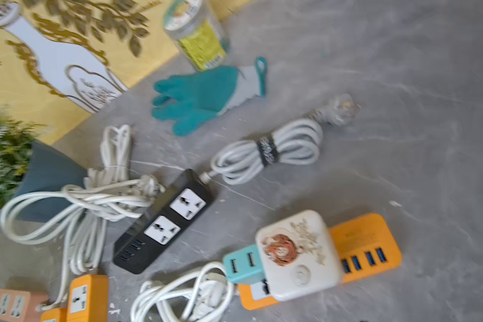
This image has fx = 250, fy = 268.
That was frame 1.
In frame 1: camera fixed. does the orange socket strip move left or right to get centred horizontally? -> Left
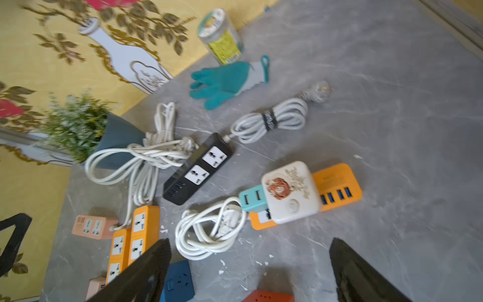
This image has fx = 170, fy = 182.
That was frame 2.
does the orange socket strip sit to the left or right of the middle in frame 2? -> Right
